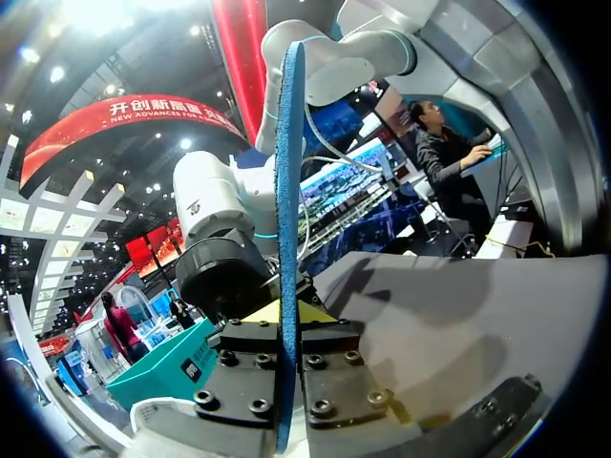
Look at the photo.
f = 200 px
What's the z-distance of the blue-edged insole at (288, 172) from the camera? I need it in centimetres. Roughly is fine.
Depth: 8 cm.
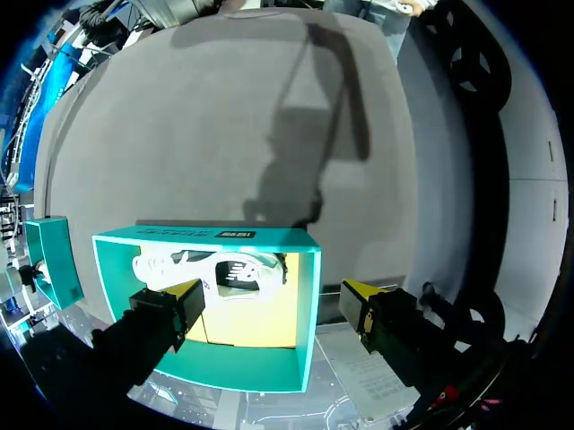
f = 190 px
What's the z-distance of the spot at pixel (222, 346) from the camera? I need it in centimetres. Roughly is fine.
Depth: 36 cm.
